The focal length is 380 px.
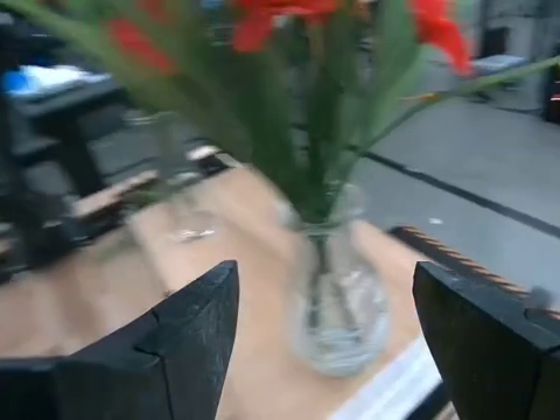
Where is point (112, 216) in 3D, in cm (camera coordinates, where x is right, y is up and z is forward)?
(-33.1, -1.3, 76.1)

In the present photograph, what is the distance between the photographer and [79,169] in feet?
3.730

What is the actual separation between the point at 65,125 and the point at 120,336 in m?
1.177

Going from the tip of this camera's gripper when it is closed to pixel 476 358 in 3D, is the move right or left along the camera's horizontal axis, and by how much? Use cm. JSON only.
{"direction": "right", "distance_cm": 2.4}

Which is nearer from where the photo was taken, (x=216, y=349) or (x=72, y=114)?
(x=216, y=349)

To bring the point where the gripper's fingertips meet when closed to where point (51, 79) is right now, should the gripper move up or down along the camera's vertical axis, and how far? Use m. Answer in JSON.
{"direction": "up", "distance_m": 0.404}

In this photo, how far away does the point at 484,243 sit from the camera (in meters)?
1.728

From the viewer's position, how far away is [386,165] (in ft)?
8.009

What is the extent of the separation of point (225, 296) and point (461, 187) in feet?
7.457

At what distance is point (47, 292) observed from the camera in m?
0.632

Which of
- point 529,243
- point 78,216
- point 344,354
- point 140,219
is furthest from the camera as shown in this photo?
point 529,243

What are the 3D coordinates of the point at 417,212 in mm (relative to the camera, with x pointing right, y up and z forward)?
(740, -16, 2000)

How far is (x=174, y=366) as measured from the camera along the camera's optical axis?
63mm

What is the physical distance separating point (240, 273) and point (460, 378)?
0.981 feet

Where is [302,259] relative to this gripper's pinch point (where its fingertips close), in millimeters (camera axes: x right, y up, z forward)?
(-2, -10, 107)

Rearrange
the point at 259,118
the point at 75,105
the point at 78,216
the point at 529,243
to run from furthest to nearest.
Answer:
1. the point at 529,243
2. the point at 75,105
3. the point at 78,216
4. the point at 259,118

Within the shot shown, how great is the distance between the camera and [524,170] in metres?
2.110

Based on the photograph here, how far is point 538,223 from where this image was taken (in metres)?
1.762

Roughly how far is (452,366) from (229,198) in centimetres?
41.1

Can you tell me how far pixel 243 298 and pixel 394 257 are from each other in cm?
14.4

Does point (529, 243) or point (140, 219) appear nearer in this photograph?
point (140, 219)

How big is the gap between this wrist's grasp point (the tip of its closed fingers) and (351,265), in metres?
0.116

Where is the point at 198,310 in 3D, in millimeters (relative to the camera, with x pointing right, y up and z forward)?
(-16, -20, 74)

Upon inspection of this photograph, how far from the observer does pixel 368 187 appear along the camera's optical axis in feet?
7.475

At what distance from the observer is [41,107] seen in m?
1.033

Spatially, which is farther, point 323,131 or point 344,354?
point 344,354

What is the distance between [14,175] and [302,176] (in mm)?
643
